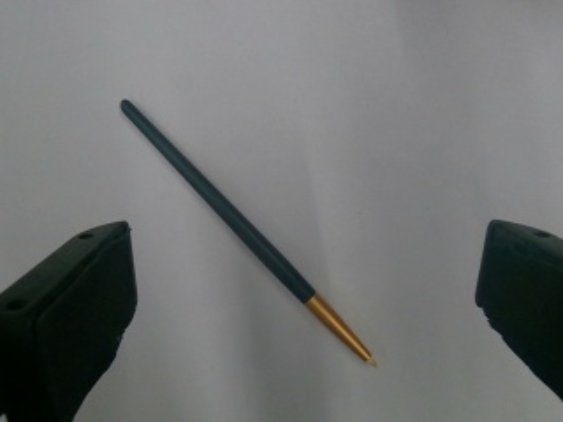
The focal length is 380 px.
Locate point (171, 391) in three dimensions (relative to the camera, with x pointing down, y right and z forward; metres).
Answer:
(0.076, -0.047, 0.160)

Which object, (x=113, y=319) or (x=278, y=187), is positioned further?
(x=278, y=187)

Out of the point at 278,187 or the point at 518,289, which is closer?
the point at 518,289

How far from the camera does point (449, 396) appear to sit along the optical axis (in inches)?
6.61

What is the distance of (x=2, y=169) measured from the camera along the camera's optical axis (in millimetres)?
154

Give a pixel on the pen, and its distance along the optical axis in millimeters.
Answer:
(245, 229), 157 millimeters

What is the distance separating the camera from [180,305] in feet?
0.523

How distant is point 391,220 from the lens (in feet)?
0.540

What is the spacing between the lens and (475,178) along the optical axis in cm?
16.6

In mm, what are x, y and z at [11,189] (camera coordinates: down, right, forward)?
(-9, -112, 154)

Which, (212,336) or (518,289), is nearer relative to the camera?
(518,289)

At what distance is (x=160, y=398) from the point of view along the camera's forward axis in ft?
0.524

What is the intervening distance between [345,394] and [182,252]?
0.093 m

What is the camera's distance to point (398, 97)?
0.536ft

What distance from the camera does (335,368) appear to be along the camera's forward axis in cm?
16.4

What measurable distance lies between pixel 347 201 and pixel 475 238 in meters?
0.058

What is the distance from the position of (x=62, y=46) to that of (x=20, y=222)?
7.5 cm
